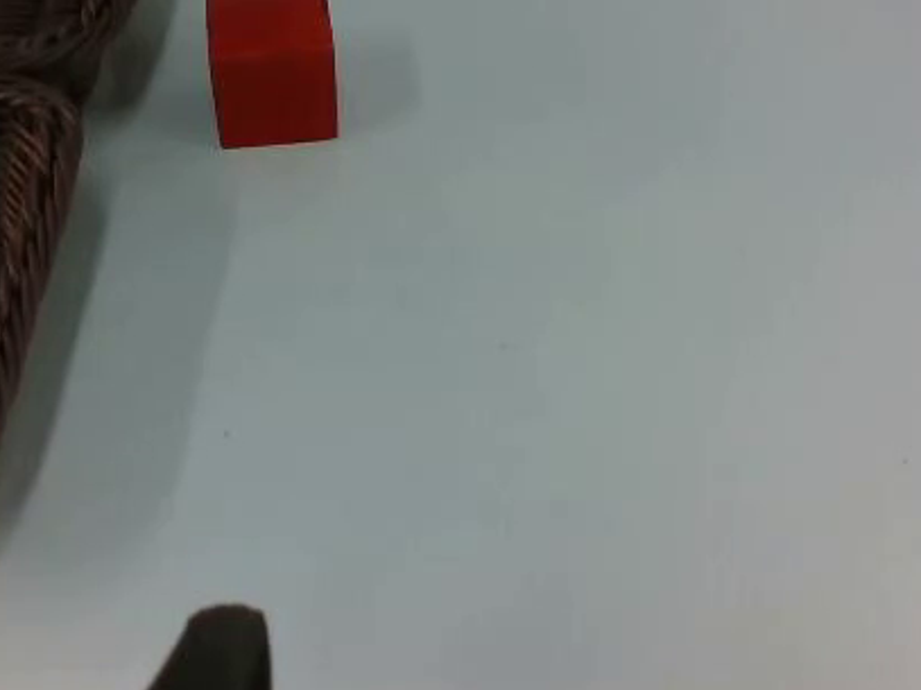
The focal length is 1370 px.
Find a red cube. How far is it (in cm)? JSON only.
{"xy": [270, 28], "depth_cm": 54.6}
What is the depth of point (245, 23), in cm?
54.9
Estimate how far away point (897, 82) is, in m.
0.581
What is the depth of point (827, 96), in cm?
57.8
